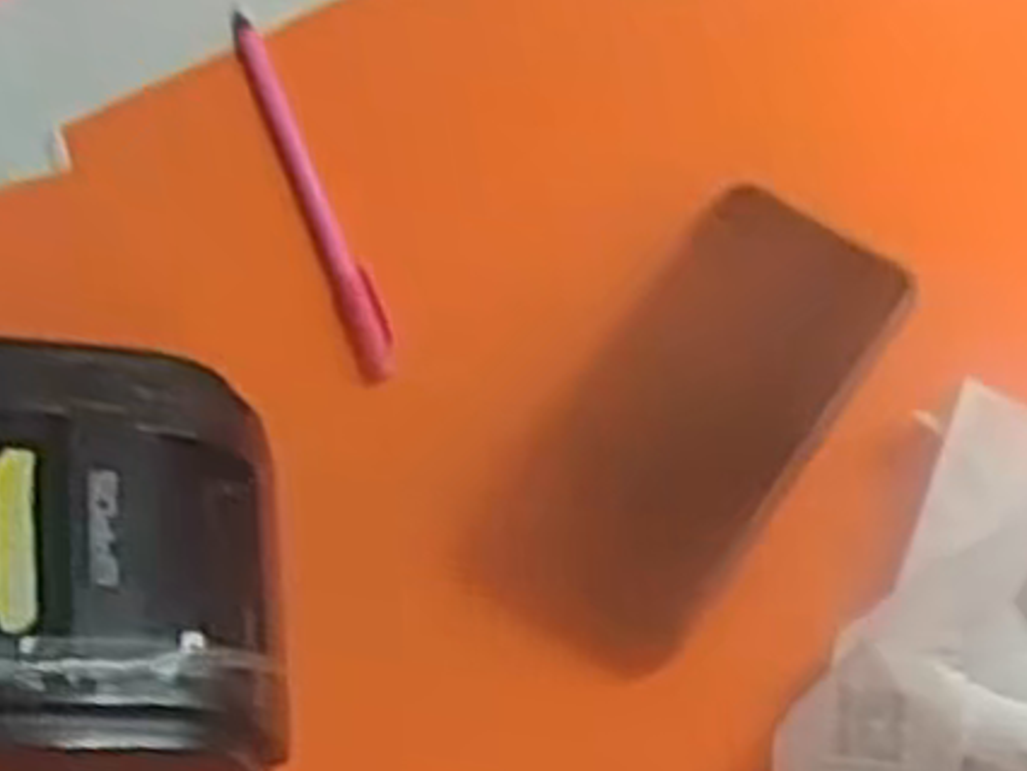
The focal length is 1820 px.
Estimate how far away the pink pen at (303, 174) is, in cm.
62.2
